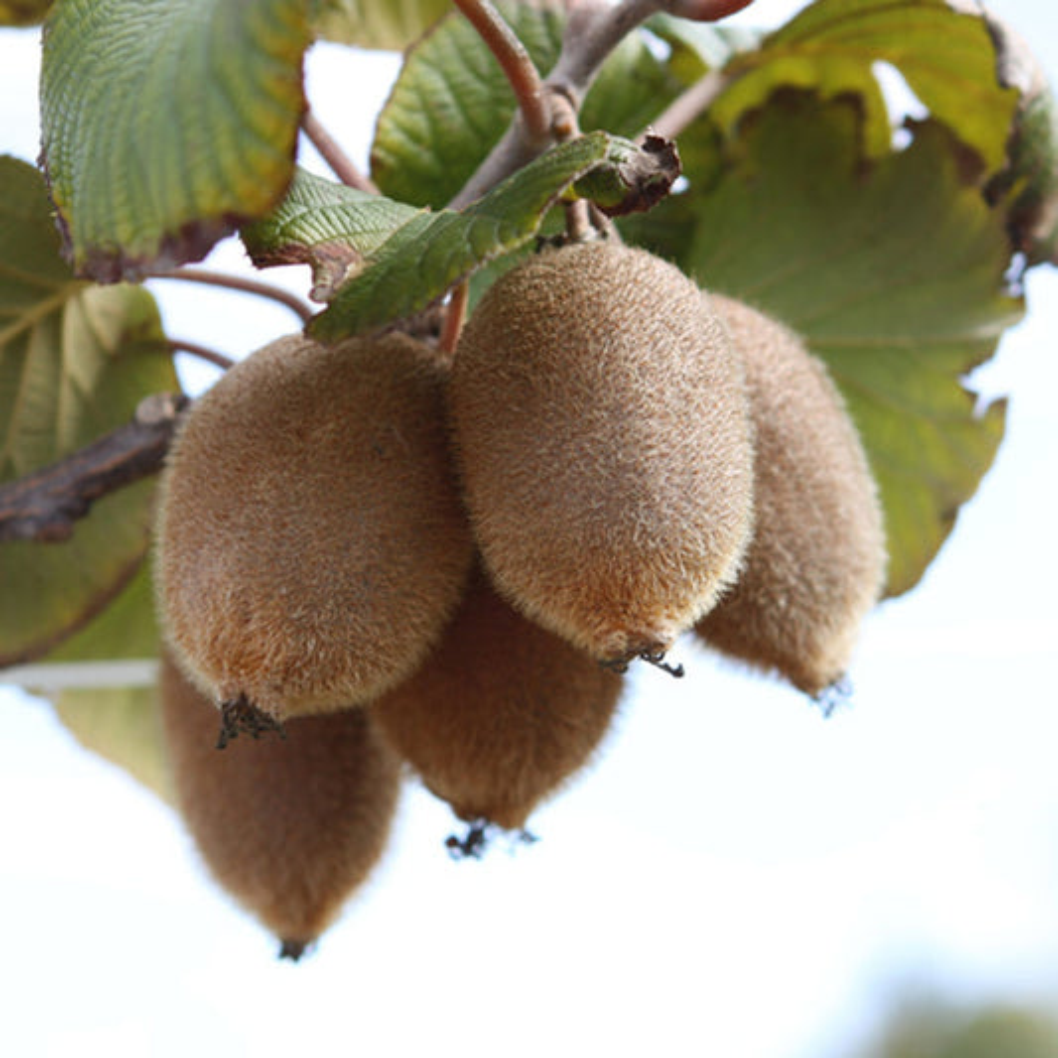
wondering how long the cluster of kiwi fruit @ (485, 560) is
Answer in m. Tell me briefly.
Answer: close to 0.115 m
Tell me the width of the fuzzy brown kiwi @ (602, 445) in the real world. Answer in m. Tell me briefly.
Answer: That'd be about 0.042 m.
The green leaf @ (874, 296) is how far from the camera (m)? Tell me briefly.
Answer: I'd estimate 0.427 m.
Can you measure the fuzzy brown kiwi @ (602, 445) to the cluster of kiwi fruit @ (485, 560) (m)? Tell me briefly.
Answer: Roughly 0.028 m in a straight line.
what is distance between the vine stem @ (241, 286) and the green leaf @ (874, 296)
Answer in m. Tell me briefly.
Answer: Somewhere around 0.135 m.
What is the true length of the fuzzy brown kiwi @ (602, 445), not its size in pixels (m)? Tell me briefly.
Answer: Somewhere around 0.061 m.
